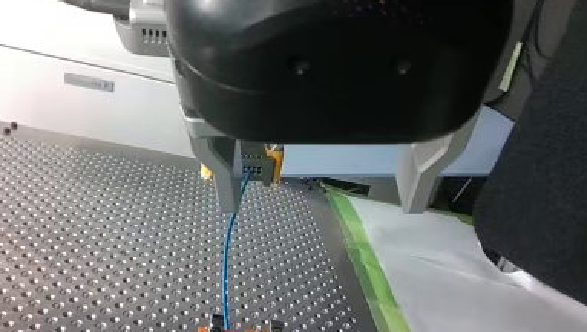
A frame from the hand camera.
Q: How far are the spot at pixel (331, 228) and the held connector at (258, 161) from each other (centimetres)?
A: 37.4 cm
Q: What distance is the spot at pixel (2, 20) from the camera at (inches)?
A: Approximately 45.1 in.
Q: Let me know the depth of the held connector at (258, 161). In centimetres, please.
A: That's 35.7 cm.
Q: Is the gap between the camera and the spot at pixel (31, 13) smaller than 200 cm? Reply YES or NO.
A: YES
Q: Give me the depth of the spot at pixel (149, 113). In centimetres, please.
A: Approximately 122.2 cm.
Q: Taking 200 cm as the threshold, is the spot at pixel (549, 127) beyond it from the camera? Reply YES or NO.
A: NO
